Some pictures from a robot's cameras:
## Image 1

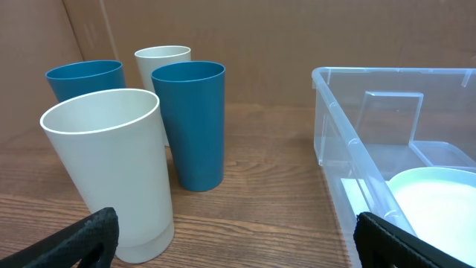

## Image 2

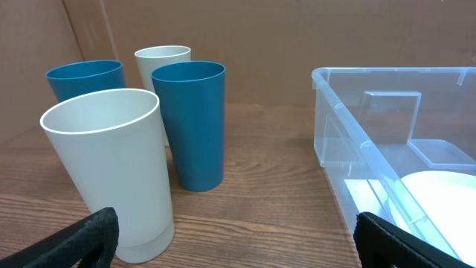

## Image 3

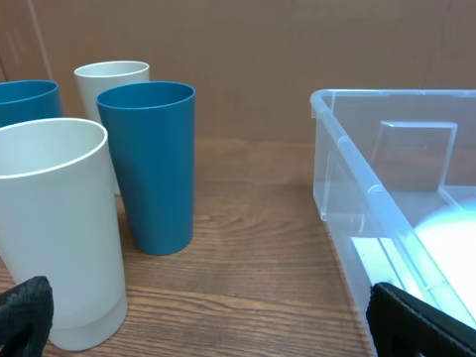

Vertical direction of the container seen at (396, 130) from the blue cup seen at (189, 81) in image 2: down
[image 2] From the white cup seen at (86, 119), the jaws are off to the right as seen in the photo.
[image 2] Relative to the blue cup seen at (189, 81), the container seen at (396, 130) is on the right in the image.
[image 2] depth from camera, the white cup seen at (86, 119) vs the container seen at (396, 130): closer
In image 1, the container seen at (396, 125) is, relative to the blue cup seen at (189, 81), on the right.
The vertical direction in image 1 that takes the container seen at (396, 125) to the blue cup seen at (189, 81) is up.
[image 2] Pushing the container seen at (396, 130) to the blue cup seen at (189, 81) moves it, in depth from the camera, closer
